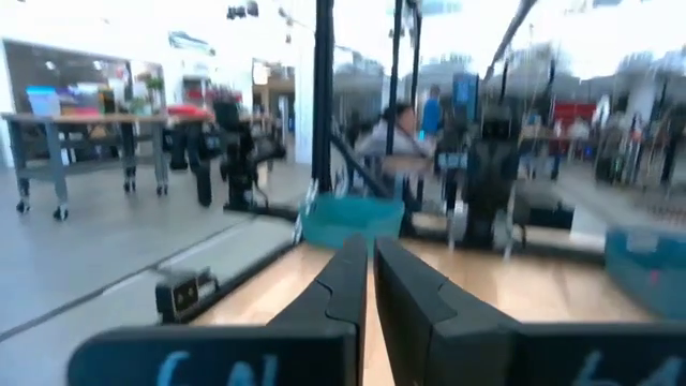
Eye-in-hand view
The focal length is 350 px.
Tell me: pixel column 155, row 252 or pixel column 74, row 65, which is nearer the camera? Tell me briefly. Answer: Going with pixel column 155, row 252.
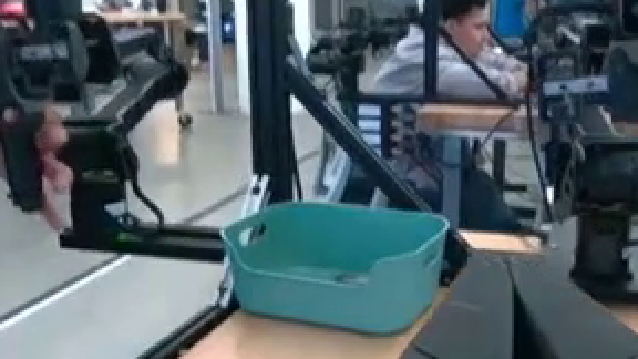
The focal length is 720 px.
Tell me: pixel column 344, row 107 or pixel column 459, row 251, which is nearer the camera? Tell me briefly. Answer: Going with pixel column 459, row 251.
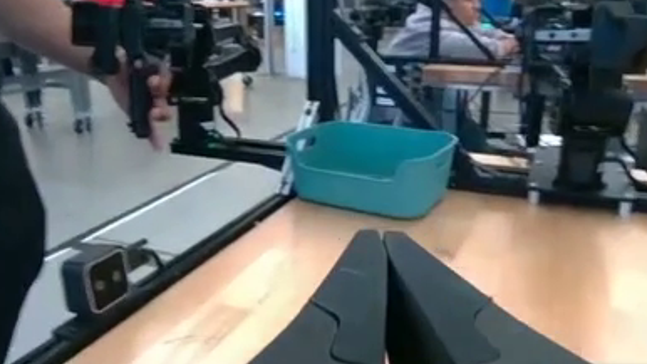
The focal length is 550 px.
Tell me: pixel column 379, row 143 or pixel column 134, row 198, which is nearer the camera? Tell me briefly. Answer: Going with pixel column 379, row 143.
